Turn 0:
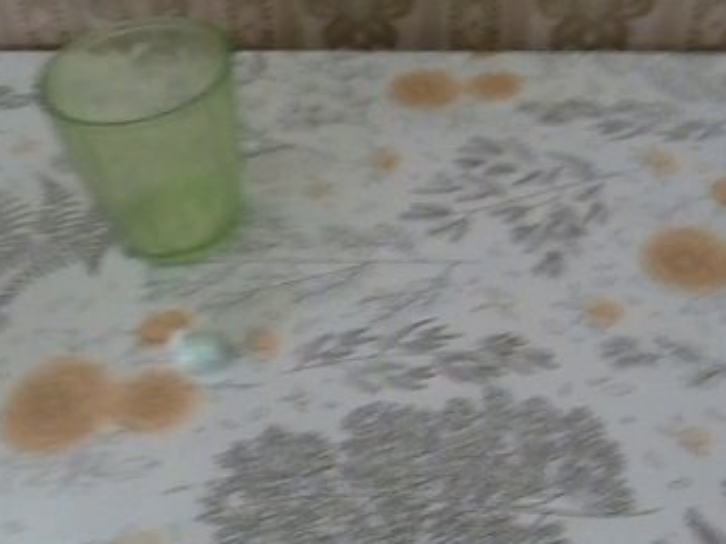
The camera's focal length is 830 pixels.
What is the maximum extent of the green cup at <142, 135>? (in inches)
Roughly 4 in
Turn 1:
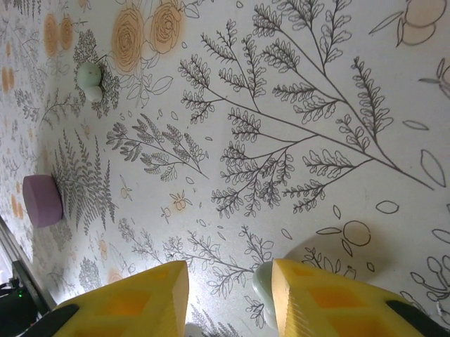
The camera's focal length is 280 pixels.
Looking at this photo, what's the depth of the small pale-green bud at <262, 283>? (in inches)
Roughly 5 in
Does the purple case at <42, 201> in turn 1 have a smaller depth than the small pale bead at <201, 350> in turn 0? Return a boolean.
True
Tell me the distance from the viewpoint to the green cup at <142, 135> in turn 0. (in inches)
Roughly 13 in
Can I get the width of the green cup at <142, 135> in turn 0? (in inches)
Roughly 3 in
